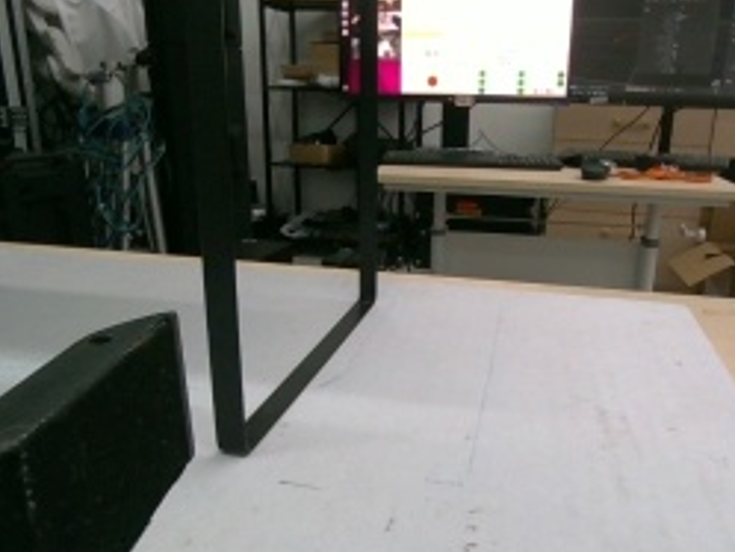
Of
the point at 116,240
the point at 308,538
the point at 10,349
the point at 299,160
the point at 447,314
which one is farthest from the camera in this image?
the point at 299,160

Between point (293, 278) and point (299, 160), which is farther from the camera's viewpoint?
point (299, 160)

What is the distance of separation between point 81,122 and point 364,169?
7.678ft

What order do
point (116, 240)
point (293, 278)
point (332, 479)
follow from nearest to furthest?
1. point (332, 479)
2. point (293, 278)
3. point (116, 240)

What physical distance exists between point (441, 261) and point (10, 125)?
1677 millimetres

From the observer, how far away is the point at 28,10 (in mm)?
2587

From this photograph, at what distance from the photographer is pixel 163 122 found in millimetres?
2539

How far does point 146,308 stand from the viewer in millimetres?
423

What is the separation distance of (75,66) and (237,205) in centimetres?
81.2

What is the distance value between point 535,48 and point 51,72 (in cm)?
192.8

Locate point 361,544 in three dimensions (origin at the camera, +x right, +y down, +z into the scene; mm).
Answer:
(-1, 85, 200)

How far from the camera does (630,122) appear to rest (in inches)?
90.81

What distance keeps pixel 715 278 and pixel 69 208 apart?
83.24 inches

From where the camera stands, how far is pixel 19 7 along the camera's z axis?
2.523m

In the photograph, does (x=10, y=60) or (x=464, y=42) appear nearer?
(x=464, y=42)

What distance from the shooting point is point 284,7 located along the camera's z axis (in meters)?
3.172

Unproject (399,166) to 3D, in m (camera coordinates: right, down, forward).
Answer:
(0.081, -0.254, 1.506)

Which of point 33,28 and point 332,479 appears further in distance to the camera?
point 33,28

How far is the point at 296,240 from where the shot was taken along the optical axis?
3.302m

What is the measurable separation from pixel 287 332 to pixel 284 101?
3.275 m

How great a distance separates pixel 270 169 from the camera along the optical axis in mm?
3370

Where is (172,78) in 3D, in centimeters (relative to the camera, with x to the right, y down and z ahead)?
(-70.9, -73.0, 248.1)

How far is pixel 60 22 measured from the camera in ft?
8.693
